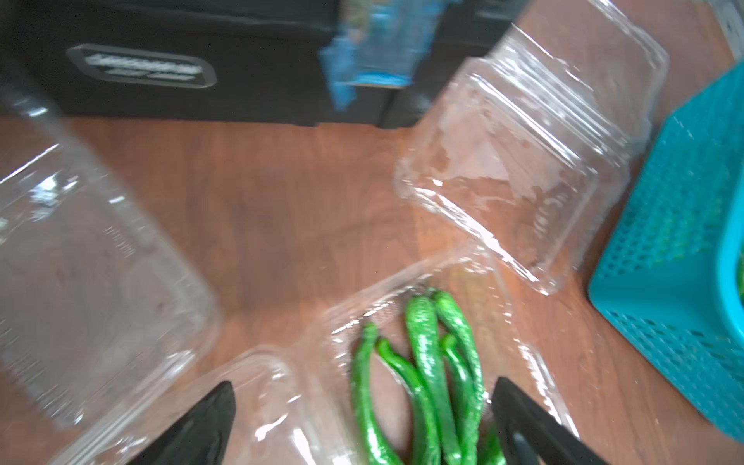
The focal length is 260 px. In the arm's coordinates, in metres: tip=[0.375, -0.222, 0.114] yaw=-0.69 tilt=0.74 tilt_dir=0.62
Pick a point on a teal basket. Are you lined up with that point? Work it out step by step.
Teal basket: at (662, 286)
Going straight down, the gripper lands at: (338, 345)
Gap right in the image ≈ 0.219 m
Gap up in the image ≈ 0.037 m
Image right, in the arm's axes = (cos(yaw), sin(yaw)) = (cos(-0.69), sin(-0.69)) = (0.771, -0.637)
Image up, in the arm's axes = (-sin(yaw), cos(yaw)) = (0.637, 0.771)
Move = gap right * image right + gap up * image up = 0.219 * (0.771, -0.637) + 0.037 * (0.637, 0.771) = (0.192, -0.111) m
New position = tip + move = (0.375, -0.222) + (0.192, -0.111) = (0.567, -0.333) m
Distance to move = sqrt(0.192^2 + (-0.111)^2) = 0.222 m
Lined up (within 0.02 m)? 0.222 >= 0.02, so no
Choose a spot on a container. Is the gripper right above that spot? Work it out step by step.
Container: at (109, 318)
Going straight down, the gripper lands at: (338, 345)
Gap right in the image ≈ -0.139 m
Gap up in the image ≈ 0.020 m
Image right, in the arm's axes = (cos(yaw), sin(yaw)) = (cos(-0.69), sin(-0.69)) = (0.771, -0.637)
Image up, in the arm's axes = (-sin(yaw), cos(yaw)) = (0.637, 0.771)
Move = gap right * image right + gap up * image up = -0.139 * (0.771, -0.637) + 0.020 * (0.637, 0.771) = (-0.094, 0.104) m
New position = tip + move = (0.375, -0.222) + (-0.094, 0.104) = (0.281, -0.118) m
Distance to move = sqrt((-0.094)^2 + 0.104^2) = 0.140 m
Lined up (within 0.02 m)? 0.140 >= 0.02, so no
